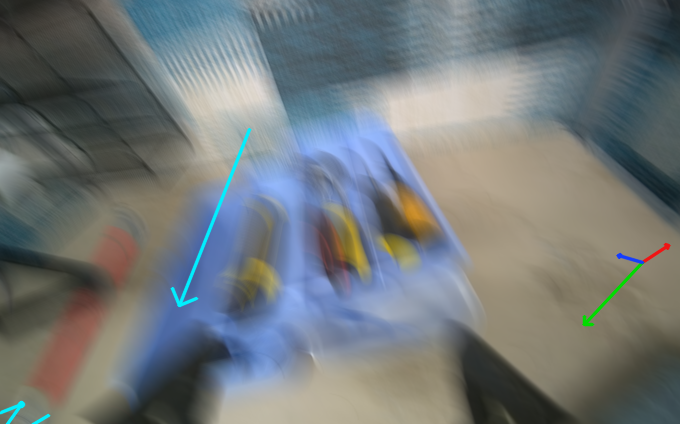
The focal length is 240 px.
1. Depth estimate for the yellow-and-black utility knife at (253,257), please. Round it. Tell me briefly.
Looks like 25 cm.
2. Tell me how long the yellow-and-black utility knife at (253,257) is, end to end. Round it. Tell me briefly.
It's about 14 cm long.
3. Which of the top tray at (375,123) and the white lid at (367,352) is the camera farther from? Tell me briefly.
The top tray sits farther back.
